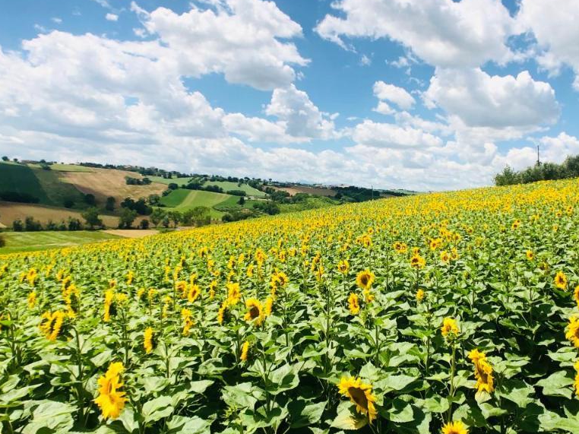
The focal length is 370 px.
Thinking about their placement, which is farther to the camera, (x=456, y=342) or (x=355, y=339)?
(x=355, y=339)

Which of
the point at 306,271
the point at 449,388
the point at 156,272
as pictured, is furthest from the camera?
the point at 156,272

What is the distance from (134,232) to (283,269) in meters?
77.3

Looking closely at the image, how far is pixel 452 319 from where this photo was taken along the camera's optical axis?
3.72 meters

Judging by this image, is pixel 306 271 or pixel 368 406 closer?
pixel 368 406

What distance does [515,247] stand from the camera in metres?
8.27

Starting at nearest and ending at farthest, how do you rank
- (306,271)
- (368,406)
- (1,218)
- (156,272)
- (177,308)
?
(368,406) → (177,308) → (306,271) → (156,272) → (1,218)

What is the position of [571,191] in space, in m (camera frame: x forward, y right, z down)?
(19.14, 16.15, -1.38)

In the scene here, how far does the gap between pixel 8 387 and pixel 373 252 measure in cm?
748

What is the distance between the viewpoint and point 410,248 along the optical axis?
365 inches

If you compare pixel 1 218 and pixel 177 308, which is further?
pixel 1 218

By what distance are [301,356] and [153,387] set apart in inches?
60.5

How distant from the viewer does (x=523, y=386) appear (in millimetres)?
3093

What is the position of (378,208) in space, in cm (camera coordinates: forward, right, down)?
(2954, 736, -63)

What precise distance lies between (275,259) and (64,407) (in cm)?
754

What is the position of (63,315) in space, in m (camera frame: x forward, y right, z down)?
(4.61, -2.45, 1.09)

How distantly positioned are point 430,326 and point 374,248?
620 cm

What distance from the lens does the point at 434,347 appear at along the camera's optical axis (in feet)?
13.5

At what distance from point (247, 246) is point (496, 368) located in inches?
546

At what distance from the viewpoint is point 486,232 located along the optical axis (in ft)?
35.5

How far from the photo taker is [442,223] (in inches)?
557

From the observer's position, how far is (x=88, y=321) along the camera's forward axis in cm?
469

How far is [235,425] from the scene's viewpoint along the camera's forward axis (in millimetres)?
3191
